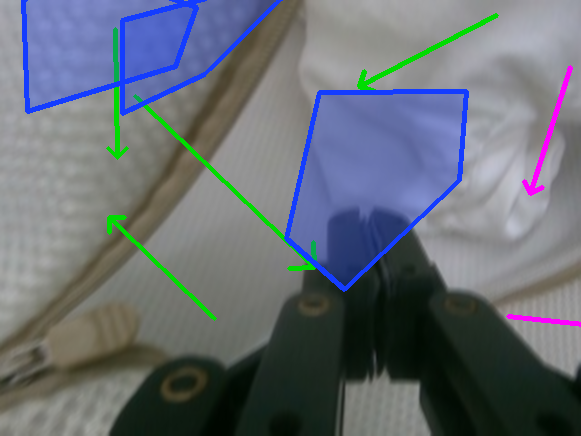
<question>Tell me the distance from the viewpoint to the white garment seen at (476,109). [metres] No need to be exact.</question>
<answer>That's 0.13 m.</answer>
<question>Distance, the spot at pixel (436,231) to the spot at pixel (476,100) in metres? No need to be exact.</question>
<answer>Looks like 0.06 m.</answer>
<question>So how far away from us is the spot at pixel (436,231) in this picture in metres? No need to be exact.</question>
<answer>Somewhere near 0.17 m.</answer>
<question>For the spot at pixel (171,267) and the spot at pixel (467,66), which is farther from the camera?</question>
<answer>the spot at pixel (171,267)</answer>
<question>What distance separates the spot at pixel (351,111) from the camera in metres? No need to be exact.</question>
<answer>About 0.16 m.</answer>
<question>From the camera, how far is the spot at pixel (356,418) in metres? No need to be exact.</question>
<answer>The camera is 0.14 m from the spot at pixel (356,418).</answer>
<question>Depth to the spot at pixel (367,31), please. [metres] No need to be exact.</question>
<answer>0.14 m or so.</answer>
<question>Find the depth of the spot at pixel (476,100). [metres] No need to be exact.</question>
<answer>Approximately 0.12 m.</answer>
